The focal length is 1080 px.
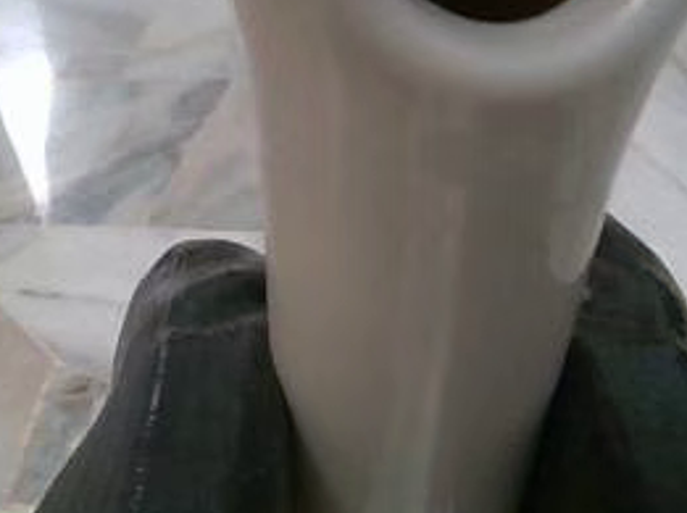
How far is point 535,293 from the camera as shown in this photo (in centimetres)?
6.6

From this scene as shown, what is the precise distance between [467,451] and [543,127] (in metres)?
0.025

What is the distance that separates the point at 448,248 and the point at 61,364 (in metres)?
1.104

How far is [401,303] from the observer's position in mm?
64

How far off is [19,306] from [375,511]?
3.831 feet

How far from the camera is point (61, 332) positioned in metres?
1.149

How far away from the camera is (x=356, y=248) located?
0.062 metres

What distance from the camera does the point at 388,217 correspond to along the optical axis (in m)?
0.061

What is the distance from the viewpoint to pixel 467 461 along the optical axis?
7.4 cm

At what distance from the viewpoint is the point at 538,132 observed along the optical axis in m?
0.058

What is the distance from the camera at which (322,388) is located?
71 mm

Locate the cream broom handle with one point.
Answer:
[432, 80]

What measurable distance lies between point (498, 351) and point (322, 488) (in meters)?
0.019

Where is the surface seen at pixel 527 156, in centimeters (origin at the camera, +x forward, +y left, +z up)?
(5.9, -1.0, 0.5)

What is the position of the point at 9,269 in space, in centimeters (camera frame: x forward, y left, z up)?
(123.2, 38.9, -1.5)
